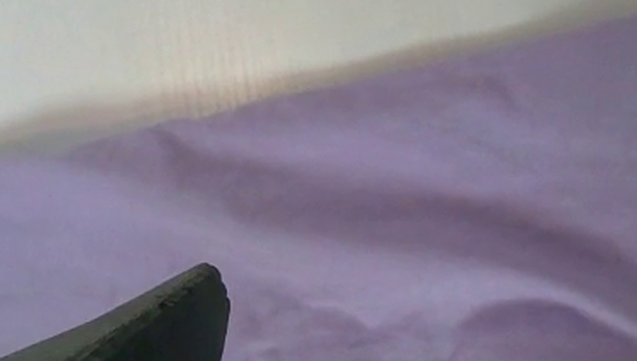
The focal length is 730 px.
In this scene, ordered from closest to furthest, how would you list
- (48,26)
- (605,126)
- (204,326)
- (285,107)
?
(204,326) → (605,126) → (285,107) → (48,26)

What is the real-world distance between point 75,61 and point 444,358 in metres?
0.206

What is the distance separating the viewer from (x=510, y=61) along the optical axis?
245 mm

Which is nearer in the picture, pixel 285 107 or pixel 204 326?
pixel 204 326

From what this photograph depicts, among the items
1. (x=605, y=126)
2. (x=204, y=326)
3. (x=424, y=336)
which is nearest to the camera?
(x=204, y=326)

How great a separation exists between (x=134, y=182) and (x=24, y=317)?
3.37 inches

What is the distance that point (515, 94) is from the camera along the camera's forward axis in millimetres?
244

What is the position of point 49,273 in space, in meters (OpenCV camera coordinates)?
(-0.115, 0.041, 0.341)

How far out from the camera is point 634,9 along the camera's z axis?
227mm

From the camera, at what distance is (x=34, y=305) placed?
0.345 metres

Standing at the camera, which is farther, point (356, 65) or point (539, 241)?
point (356, 65)

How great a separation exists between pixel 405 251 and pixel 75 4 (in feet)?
0.613

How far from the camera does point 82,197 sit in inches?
13.14

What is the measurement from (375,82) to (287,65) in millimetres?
39

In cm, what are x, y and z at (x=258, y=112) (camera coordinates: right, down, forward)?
(-2.2, -2.6, 29.3)

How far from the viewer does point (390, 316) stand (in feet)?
0.867

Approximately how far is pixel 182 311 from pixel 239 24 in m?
0.188

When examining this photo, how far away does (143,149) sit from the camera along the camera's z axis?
0.319 meters

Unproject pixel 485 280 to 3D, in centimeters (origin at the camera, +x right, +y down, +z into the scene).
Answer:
(5.8, 3.5, 24.7)

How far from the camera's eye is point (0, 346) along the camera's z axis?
35.5 centimetres

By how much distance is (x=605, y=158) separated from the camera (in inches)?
9.01

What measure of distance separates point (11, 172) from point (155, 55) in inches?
3.63

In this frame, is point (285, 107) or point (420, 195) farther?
point (285, 107)
